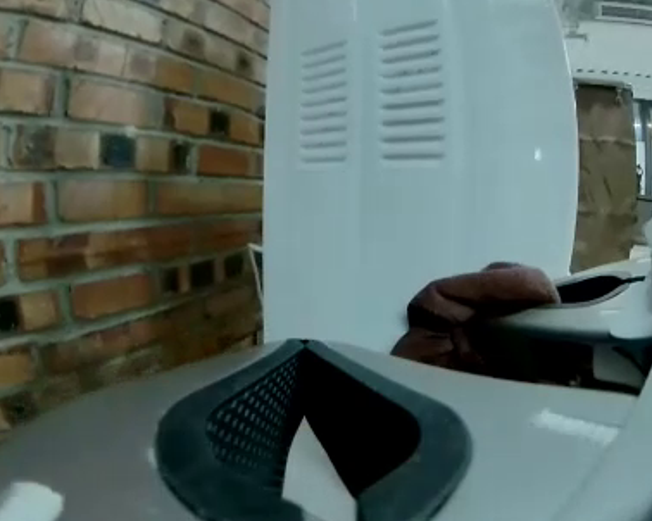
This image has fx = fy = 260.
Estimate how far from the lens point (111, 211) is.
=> That's 0.248m.
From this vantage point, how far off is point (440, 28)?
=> Roughly 0.145m.
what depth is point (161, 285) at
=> The camera is 0.328m from point (161, 285).
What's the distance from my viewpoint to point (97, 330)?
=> Looks like 0.257m.
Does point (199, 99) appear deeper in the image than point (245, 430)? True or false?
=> true
